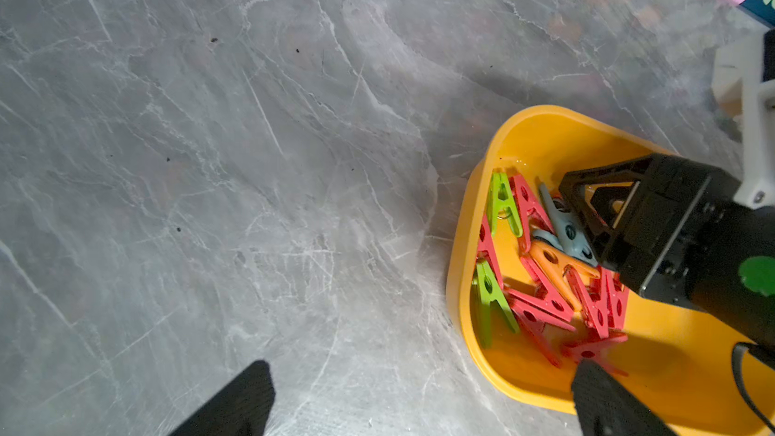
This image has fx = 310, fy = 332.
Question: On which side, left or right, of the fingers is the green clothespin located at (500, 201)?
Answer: Right

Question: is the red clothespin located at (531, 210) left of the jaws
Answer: No

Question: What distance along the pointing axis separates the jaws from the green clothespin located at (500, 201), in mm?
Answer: 145 mm

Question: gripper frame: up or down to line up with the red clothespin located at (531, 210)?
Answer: Down

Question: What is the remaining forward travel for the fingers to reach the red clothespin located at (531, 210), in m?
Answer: 0.143 m

